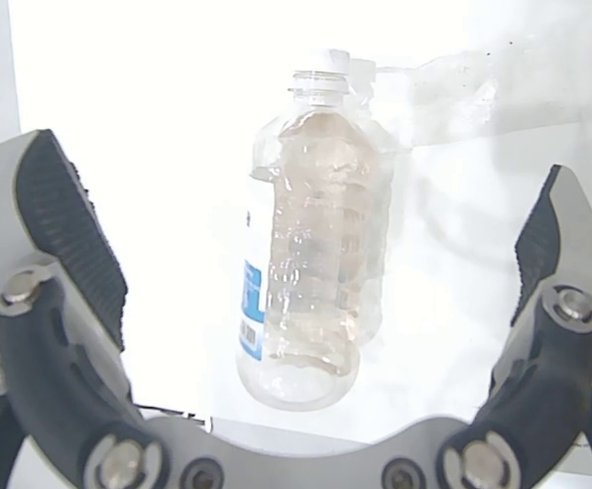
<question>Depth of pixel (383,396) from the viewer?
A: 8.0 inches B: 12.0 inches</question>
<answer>B</answer>
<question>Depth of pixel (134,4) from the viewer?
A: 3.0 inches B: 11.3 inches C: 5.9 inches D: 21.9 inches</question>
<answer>B</answer>
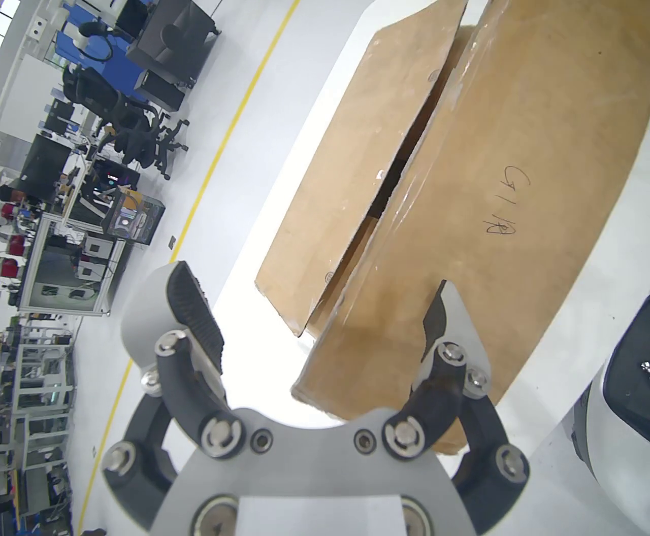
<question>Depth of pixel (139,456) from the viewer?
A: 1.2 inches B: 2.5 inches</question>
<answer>B</answer>
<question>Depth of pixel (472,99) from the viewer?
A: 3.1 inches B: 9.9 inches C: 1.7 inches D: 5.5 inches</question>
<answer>D</answer>
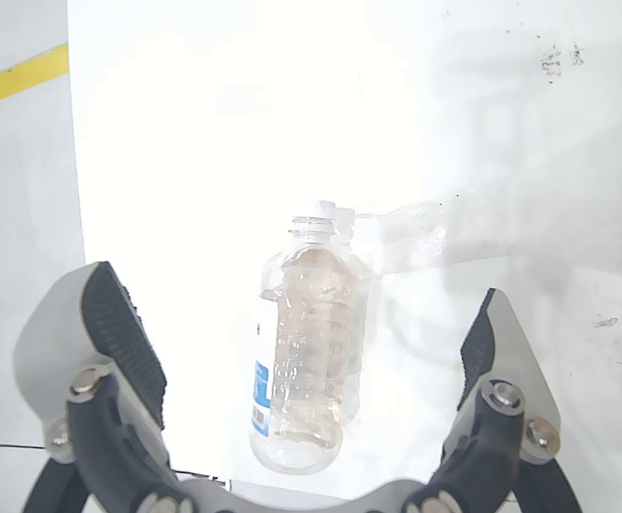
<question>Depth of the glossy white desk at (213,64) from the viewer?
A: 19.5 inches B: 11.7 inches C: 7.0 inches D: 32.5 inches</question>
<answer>B</answer>
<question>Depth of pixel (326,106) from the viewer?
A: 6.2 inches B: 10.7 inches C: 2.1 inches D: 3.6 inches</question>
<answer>B</answer>
